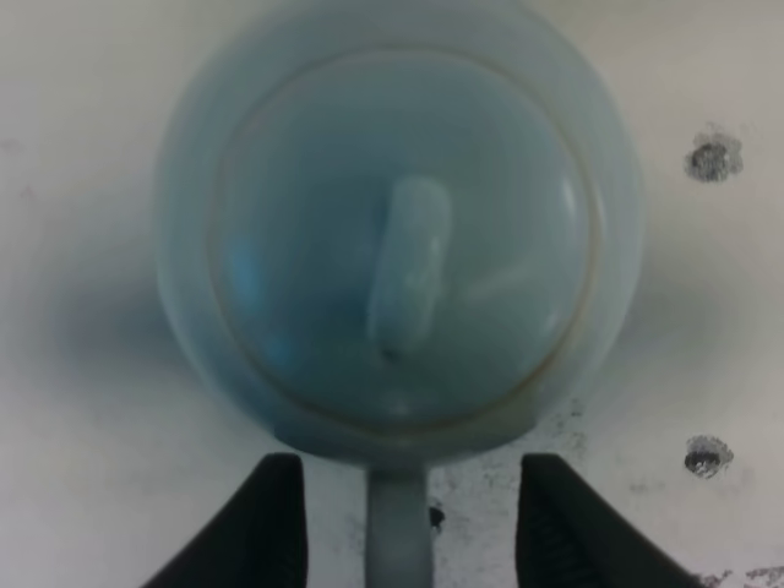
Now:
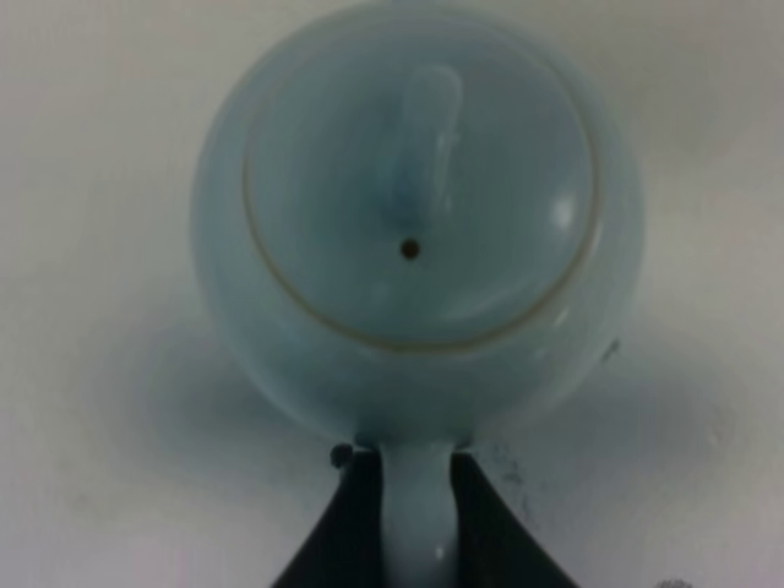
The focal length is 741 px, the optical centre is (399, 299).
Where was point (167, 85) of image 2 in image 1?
out of view
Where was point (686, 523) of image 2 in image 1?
[744, 372]
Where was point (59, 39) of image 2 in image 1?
out of view
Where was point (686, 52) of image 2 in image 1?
out of view
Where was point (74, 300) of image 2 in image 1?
out of view
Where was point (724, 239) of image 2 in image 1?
out of view
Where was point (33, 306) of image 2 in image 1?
out of view
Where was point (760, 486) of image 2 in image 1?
out of view
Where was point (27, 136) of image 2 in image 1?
out of view
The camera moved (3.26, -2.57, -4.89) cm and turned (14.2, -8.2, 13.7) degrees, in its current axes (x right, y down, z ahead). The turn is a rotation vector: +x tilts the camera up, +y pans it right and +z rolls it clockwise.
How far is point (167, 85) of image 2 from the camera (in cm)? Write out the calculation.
Same point in image 1: out of view, so can't triangulate
Depth by eye ≈ 21.1 cm
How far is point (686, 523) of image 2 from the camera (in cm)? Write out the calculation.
Same point in image 1: (744, 372)
Lens distortion: small
Without the rotation = (744, 372) rotated by (-14.2, 8.2, -13.7) degrees = (935, 468)
Shift in x = 935 - 686 = 249 px
Pixels from centre = 935 - 399 = 536 px
Depth = (focal length · move right - pixels from centre · move ahead) / shift = (741 · 3.26 - 536 · (-4.89)) / 249 = (2415.66 - (-2621.04)) / 249 = 5036.7 / 249 = 20.2 cm
